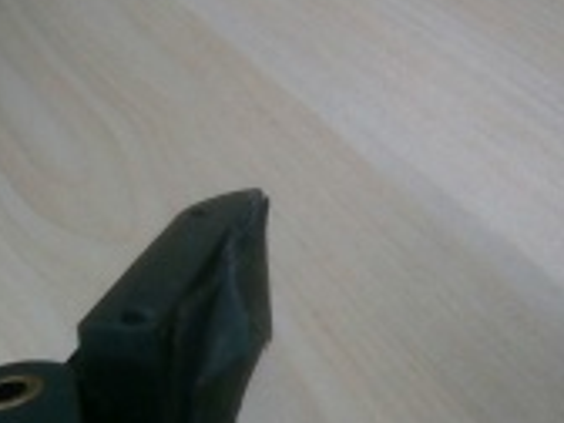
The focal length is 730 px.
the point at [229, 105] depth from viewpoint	17.6 cm
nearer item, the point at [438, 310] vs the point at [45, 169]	the point at [438, 310]
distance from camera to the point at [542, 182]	13.6 cm
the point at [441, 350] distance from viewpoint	13.2 cm
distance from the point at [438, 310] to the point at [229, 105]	7.3 cm
